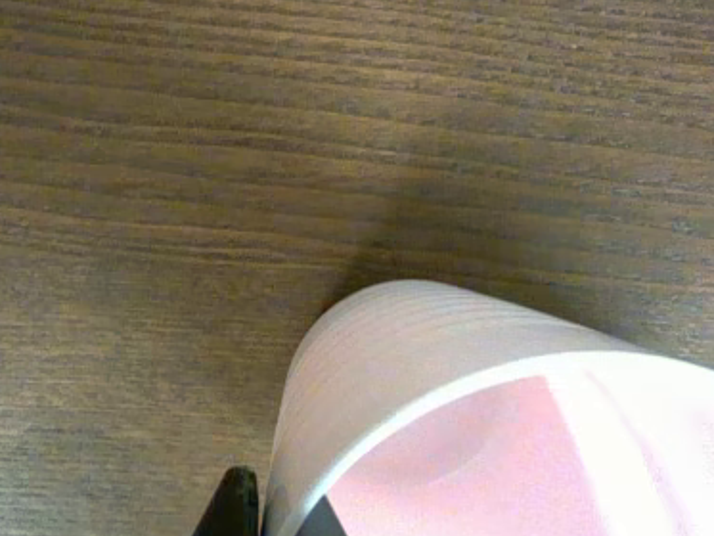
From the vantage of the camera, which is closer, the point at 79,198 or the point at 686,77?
the point at 79,198

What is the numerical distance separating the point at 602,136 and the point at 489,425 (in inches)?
3.00

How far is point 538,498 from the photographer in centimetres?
14.7

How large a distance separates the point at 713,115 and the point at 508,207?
55 millimetres

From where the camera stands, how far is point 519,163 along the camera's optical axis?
159mm

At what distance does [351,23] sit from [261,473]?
0.371ft

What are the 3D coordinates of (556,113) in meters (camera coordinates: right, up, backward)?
(0.047, 0.037, -0.159)

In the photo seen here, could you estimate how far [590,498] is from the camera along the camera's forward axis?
142 mm

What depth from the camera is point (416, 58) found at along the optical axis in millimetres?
151

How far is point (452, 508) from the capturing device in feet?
0.497

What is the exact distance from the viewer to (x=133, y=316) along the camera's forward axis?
147 mm

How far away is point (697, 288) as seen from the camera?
0.560ft

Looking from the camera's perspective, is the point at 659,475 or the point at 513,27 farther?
the point at 513,27

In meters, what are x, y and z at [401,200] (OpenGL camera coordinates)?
(0.010, 0.016, -0.155)

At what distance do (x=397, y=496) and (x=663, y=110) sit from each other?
4.52 inches

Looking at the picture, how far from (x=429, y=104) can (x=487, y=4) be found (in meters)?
0.027

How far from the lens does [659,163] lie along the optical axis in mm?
165

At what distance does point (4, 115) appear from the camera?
136mm

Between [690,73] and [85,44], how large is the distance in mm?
145

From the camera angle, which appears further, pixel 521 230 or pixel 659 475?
pixel 521 230

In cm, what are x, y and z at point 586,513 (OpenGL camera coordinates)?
(4.9, -5.4, -14.1)
